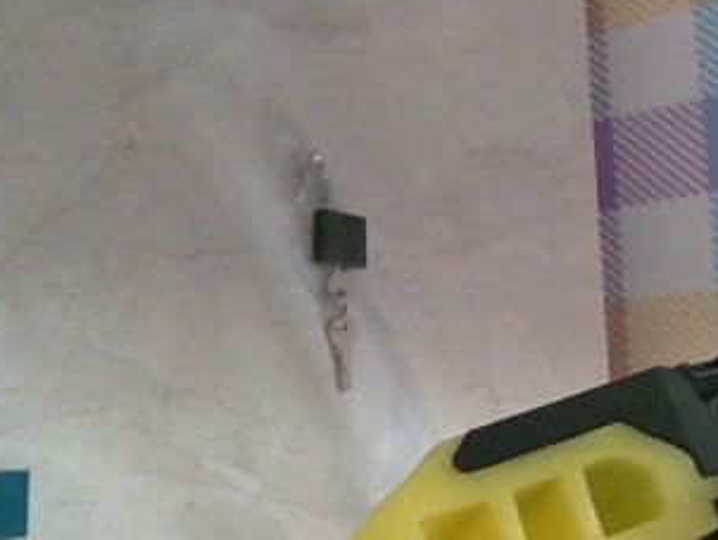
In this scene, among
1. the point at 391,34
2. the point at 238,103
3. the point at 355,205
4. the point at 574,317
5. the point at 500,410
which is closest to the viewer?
the point at 238,103

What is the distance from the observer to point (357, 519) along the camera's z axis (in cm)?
49.6

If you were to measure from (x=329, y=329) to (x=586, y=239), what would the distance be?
34.0 cm

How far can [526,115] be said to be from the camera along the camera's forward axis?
0.707m

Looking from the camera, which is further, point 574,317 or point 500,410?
point 574,317

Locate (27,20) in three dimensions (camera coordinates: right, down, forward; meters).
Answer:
(-0.127, -0.096, 0.385)

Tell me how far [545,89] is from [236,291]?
0.387 m

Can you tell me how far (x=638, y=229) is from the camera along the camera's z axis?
84.9 centimetres

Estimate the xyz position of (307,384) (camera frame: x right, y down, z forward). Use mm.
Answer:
(-25, 58, 480)

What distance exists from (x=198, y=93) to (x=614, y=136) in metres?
0.532

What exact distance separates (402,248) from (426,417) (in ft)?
0.333

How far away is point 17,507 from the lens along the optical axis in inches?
13.50

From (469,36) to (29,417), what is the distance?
41.6 cm

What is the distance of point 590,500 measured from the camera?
0.428ft

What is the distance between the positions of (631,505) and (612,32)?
0.827 metres

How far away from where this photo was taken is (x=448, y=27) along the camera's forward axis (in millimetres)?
633

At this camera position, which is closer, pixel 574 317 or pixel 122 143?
pixel 122 143

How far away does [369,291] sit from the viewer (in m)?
0.529

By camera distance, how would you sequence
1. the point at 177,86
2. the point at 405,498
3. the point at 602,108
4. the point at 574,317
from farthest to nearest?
the point at 602,108
the point at 574,317
the point at 177,86
the point at 405,498

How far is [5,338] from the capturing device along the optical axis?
0.360 metres

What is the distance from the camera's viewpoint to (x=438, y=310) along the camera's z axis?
0.581 meters

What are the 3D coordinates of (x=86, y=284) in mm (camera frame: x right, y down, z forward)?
(-107, 6, 389)

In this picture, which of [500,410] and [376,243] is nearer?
[376,243]
